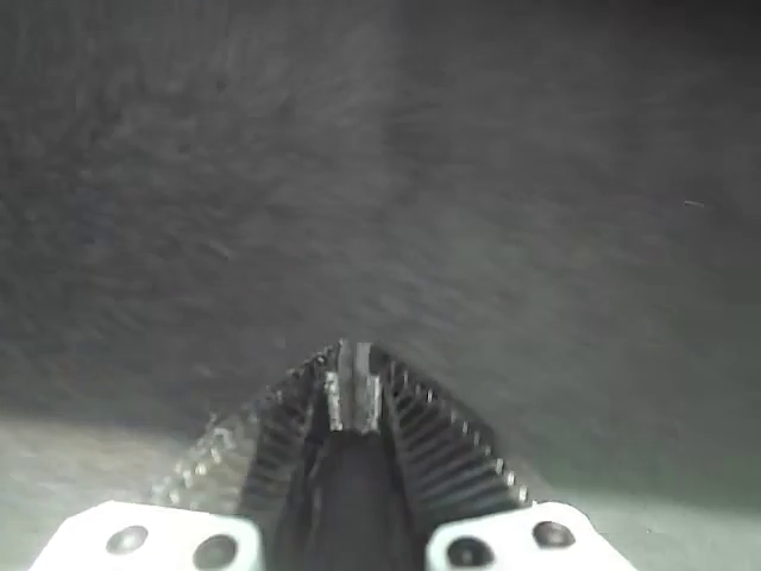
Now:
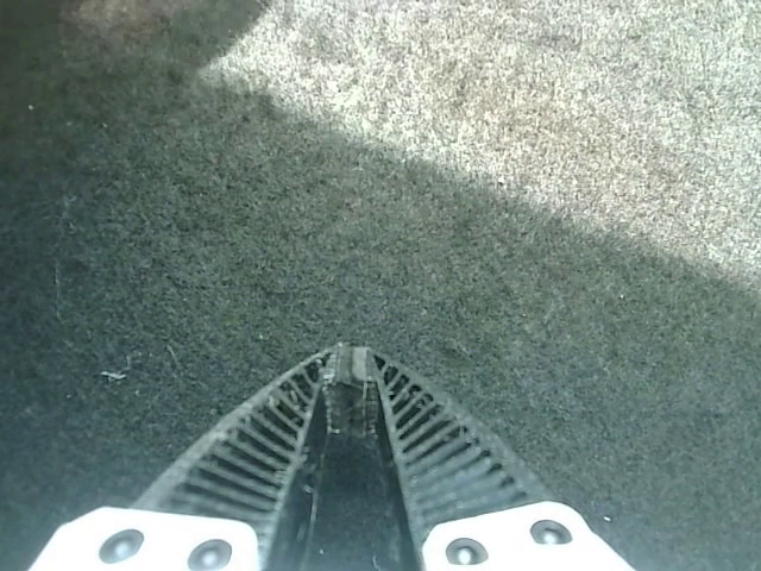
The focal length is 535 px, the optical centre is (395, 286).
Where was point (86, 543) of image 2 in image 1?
on the gripper
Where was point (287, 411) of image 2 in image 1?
on the gripper
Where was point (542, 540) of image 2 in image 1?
on the gripper
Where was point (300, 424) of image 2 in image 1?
on the gripper
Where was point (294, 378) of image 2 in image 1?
on the gripper
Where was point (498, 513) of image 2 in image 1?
on the gripper
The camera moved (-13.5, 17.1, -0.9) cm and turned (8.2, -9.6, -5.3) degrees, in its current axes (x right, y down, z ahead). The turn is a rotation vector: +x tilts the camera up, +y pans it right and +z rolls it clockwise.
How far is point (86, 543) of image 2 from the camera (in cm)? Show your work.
In image 1: it moves with the camera, so can't triangulate
Estimated depth ≈ 7.0 cm
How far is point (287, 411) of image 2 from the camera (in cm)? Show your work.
In image 1: it moves with the camera, so can't triangulate
Estimated depth ≈ 10.6 cm
